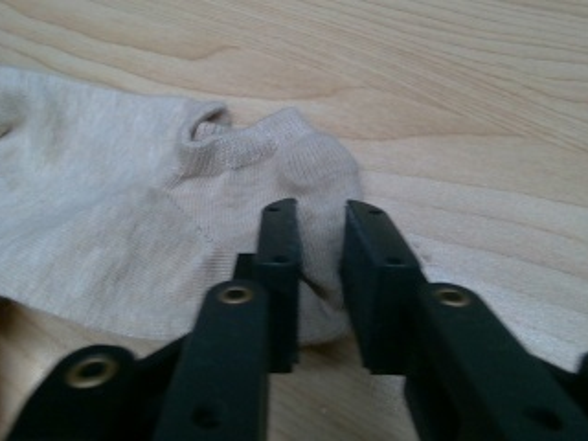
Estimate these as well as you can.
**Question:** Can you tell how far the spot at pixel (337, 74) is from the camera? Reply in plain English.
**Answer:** The spot at pixel (337, 74) is at a depth of 0.147 meters.

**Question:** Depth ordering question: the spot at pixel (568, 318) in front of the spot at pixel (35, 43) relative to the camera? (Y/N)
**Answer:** Y

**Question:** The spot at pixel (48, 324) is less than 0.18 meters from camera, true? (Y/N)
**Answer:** Y

